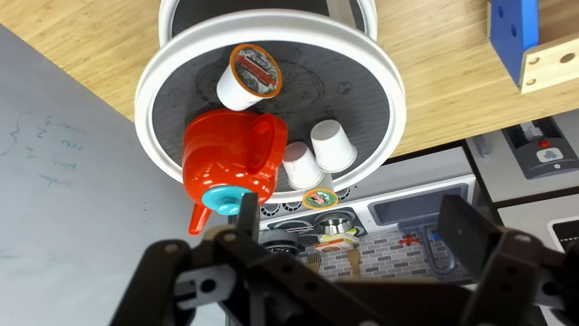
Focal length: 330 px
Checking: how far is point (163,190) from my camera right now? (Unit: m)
1.174 m
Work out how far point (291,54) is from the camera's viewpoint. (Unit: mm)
293 mm
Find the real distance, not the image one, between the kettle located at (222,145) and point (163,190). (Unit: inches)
36.8 in
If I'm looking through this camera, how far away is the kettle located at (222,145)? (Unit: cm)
32.6 cm
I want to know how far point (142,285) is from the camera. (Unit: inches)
3.6 in
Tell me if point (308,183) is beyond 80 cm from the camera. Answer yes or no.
No
